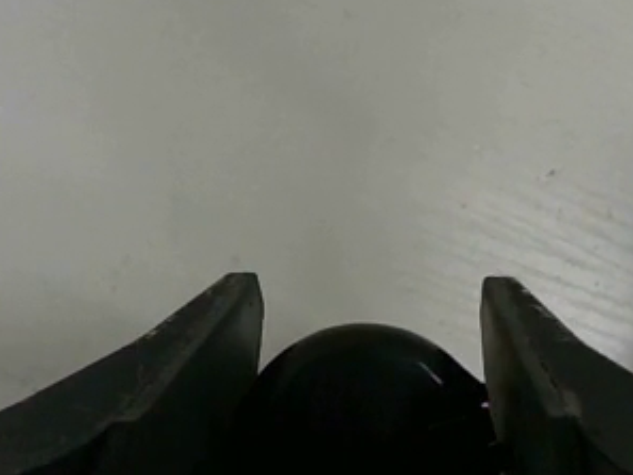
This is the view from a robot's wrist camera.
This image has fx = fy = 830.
Operator: How far apart are the spot at pixel x=145, y=211 and the spot at pixel x=258, y=194 in real space, point to point? Round it.
Robot: about 3 cm
Operator: Roughly how much farther back than the round black cap seen at x=363, y=465 is the spot at pixel x=293, y=94? Round it.
Robot: about 12 cm
Operator: I'm checking: the spot at pixel x=391, y=39 further than 40 cm from the camera?
Robot: no
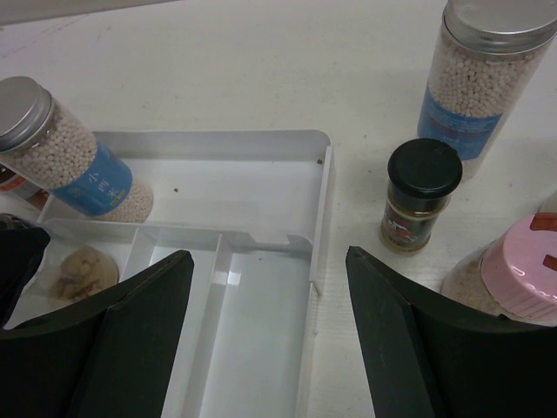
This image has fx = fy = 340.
Operator: How far apart are the tall silver-capped jar seen at x=487, y=70 and the spot at pixel x=224, y=212 in real space, point to point? Round it.
Robot: about 23 cm
Operator: Roughly how much farther back than the pink-capped jar seen at x=518, y=270 is the black-capped shaker seen at x=422, y=196? Round it.
Robot: about 3 cm
Operator: I'm checking: the tall silver-capped jar seen at x=487, y=70 further than 14 cm from the camera?
Robot: yes
